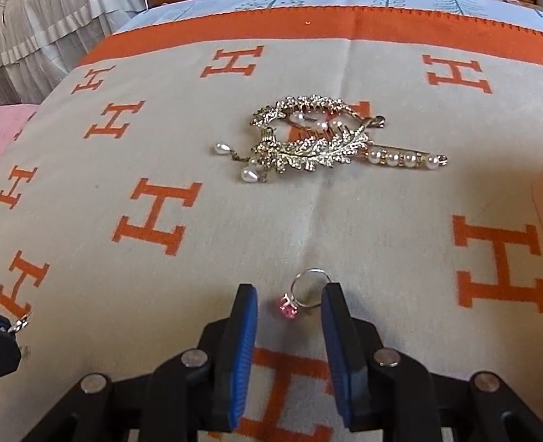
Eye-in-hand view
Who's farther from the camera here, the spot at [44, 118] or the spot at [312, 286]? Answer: spot at [44, 118]
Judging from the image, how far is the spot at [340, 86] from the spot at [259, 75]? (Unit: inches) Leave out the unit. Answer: 2.5
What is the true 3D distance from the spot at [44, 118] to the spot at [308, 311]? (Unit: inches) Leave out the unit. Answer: 13.1
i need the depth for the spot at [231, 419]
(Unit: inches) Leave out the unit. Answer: 2.7
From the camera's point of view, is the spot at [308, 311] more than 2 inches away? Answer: Yes.
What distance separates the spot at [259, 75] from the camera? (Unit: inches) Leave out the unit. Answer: 9.1
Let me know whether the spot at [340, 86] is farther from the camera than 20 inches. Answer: No.
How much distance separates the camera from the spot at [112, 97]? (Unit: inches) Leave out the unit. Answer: 10.5
